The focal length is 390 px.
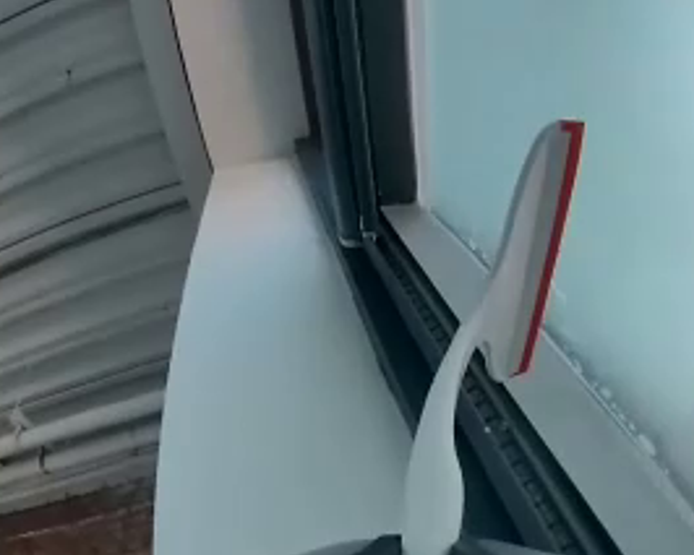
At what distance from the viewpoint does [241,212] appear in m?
0.796

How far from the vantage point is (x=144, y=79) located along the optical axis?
115.8cm

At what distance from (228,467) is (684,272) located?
0.374m

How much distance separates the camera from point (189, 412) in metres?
0.397

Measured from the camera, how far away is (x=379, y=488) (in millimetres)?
293

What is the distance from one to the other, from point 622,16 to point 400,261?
30.3 centimetres

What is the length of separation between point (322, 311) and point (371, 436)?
19.4cm

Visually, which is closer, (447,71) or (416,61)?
(447,71)

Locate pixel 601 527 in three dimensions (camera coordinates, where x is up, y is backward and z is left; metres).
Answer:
(-0.135, -0.155, -0.135)

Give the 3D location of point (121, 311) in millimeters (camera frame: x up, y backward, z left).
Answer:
(-110, -1521, 903)

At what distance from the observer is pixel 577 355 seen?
0.221m

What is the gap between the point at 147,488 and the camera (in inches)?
57.36

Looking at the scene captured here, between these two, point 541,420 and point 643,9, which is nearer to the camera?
point 643,9

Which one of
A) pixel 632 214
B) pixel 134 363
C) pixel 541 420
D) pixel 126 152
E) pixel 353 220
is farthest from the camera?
pixel 134 363

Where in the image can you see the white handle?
[437,480]

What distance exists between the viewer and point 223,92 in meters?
0.994

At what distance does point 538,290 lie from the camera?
113 mm

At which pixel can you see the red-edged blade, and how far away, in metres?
[546, 230], 0.109 metres

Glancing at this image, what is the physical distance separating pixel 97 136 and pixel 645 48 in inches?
58.09
